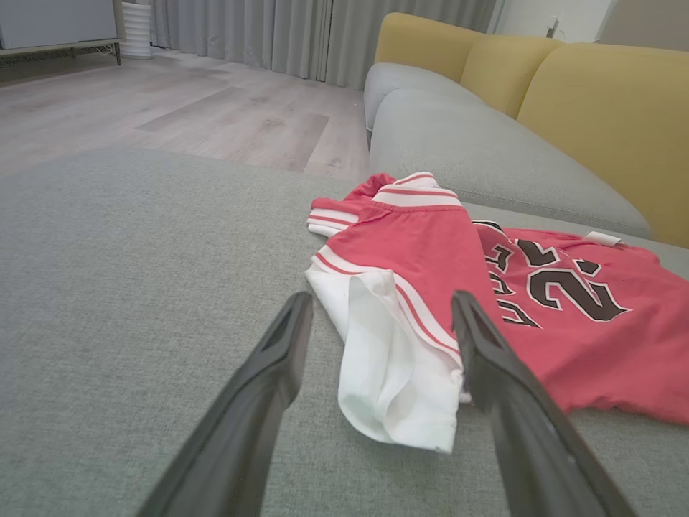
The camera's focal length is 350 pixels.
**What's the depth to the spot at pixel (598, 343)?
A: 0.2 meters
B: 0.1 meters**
A

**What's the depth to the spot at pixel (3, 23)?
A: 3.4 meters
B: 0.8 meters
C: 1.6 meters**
C

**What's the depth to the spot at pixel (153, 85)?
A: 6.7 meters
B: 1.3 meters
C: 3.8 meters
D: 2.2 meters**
D

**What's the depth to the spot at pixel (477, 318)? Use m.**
0.1 meters

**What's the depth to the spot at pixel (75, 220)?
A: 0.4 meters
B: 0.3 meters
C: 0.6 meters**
B

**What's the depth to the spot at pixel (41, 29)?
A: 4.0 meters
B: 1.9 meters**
B

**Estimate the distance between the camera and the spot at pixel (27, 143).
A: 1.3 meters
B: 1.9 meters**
A

